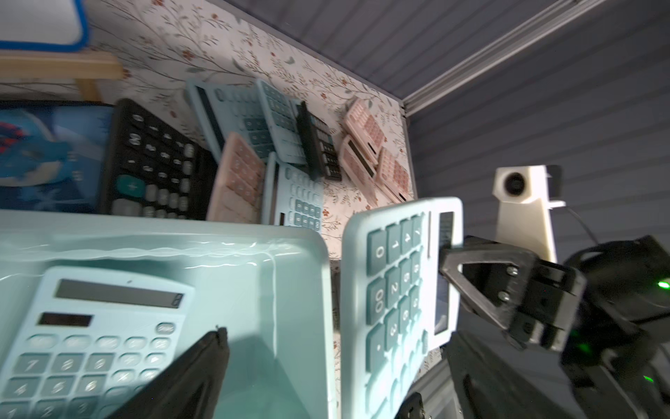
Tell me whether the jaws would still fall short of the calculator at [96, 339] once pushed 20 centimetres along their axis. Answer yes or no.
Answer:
No
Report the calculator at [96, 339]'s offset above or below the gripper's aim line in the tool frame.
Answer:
Down: 11.3 centimetres
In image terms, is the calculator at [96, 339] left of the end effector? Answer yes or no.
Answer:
Yes
